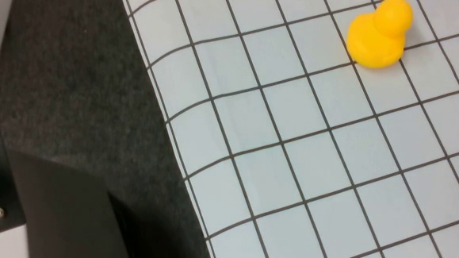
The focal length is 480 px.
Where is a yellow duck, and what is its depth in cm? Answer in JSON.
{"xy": [380, 32], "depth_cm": 37.6}
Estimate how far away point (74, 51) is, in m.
1.268
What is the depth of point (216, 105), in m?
0.367
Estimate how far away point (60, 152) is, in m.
1.196
